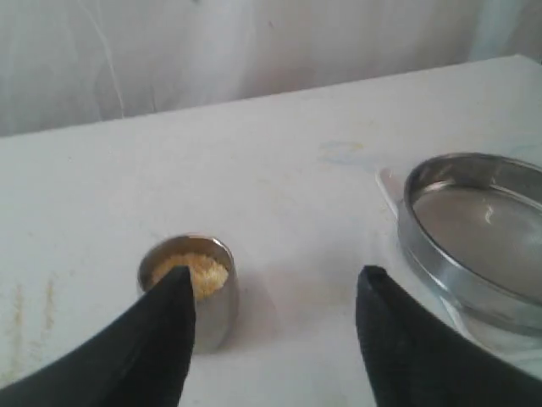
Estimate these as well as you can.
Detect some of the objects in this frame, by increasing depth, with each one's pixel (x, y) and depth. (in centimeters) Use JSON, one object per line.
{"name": "small metal cup", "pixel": [217, 313], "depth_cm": 28.5}
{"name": "white plastic utensil", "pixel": [525, 352], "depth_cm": 32.8}
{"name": "round metal pan", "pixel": [470, 225], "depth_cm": 43.6}

